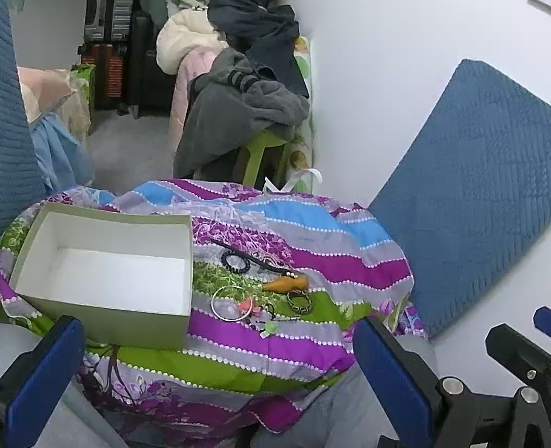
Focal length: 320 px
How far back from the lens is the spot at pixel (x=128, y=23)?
1.327 m.

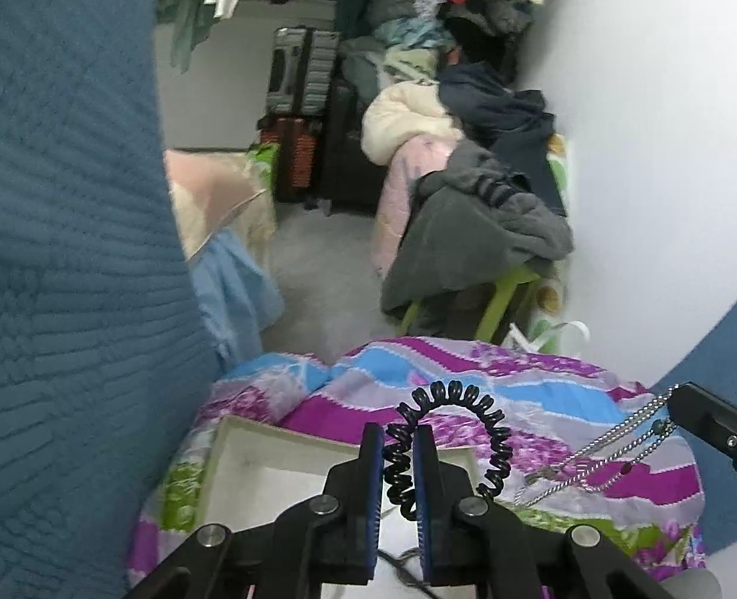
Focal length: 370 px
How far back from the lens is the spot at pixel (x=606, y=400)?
0.488 m.

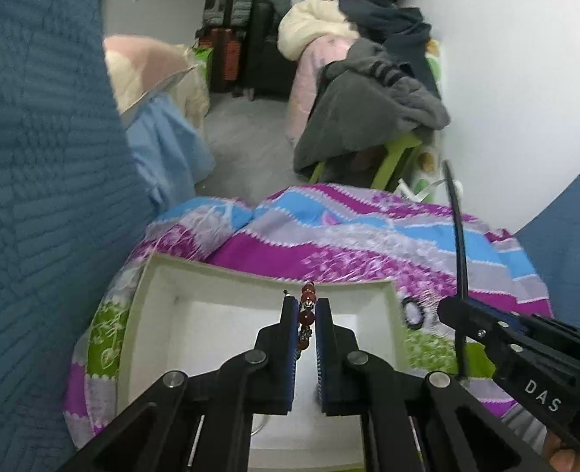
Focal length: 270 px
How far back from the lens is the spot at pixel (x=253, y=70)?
1.264 m.

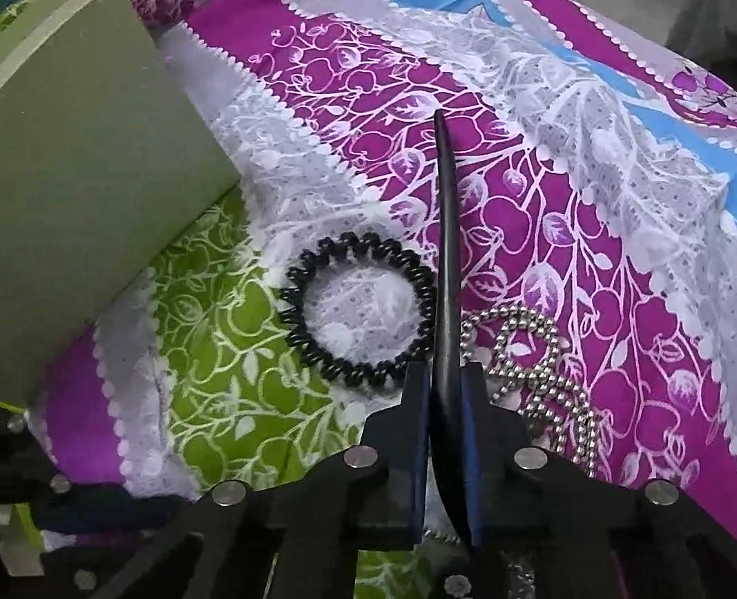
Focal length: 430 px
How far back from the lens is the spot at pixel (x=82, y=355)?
0.168 m.

